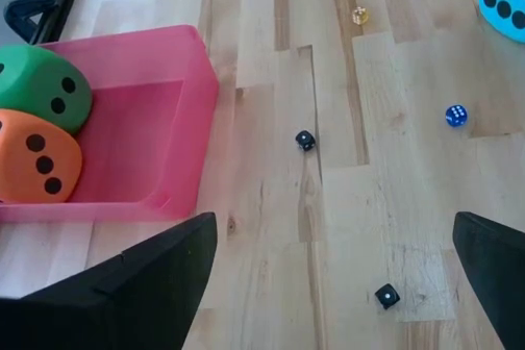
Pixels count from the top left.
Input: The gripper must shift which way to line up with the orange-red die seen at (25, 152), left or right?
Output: Left!
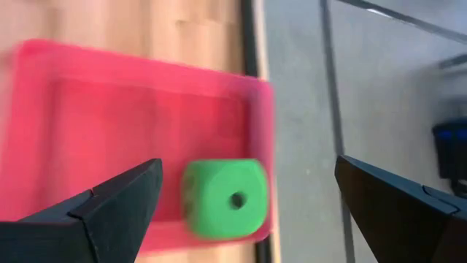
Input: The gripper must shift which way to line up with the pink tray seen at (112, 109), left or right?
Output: Left!
